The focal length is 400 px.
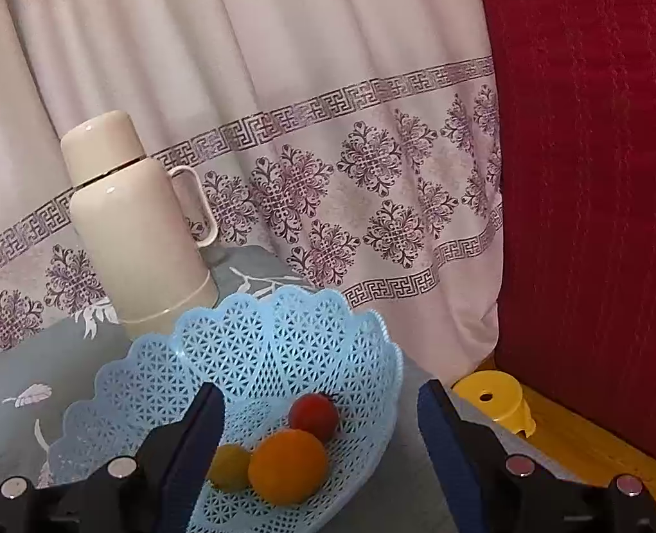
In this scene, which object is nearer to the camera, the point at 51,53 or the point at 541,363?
the point at 51,53

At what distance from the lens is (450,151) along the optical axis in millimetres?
829

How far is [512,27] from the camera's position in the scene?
0.775m

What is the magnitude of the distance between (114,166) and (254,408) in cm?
27.7

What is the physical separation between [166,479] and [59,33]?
0.717 meters

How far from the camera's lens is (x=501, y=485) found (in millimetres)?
69

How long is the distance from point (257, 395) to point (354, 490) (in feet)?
0.517

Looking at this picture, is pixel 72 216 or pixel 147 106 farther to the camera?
pixel 147 106

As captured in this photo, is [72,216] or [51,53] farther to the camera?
[51,53]

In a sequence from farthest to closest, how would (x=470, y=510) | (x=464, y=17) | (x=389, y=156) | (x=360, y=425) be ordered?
(x=464, y=17), (x=389, y=156), (x=360, y=425), (x=470, y=510)

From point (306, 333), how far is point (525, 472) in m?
0.210

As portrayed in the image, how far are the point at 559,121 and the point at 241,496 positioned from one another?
3.076 ft

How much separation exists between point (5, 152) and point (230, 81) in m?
0.395

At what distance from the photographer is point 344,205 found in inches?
30.97

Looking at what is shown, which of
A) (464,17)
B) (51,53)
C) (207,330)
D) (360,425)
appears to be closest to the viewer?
(360,425)

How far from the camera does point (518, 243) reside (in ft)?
3.193

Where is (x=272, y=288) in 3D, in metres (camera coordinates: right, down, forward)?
(-0.058, 0.023, 0.411)

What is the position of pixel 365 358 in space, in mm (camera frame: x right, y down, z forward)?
(22, 53, 223)

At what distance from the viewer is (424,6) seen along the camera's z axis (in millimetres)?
726

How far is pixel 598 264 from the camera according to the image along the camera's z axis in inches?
29.79

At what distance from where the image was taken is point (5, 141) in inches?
18.06

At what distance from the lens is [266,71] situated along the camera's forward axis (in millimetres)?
655

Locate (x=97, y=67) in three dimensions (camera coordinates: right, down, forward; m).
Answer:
(-0.375, -0.334, 0.509)
